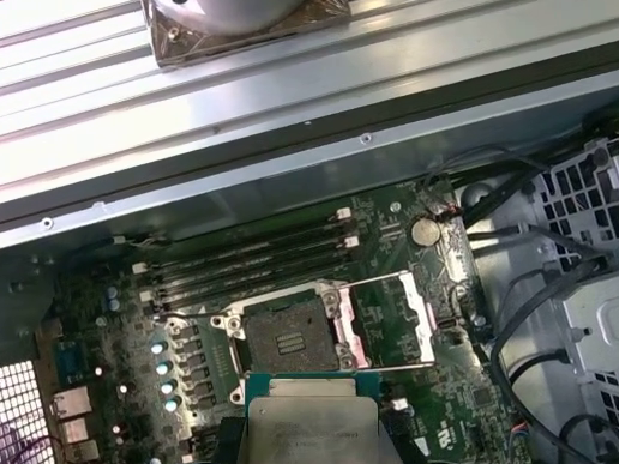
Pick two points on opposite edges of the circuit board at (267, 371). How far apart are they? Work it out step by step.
Physical size ≈ 28.3 cm
Edge pixels: (92, 407), (490, 327)
Apparent size = sqrt((490 - 92)^2 + (407 - 327)^2) = 406 px
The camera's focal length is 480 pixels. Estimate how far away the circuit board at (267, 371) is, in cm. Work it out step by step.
Depth = focal length * physical size / apparent size = 480 * 28.3 / 406 = 33.5 cm
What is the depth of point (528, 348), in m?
0.348
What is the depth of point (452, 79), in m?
0.364
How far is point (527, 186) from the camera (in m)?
0.356
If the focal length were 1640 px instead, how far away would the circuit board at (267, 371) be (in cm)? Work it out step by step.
Depth = focal length * physical size / apparent size = 1640 * 28.3 / 406 = 114.3 cm
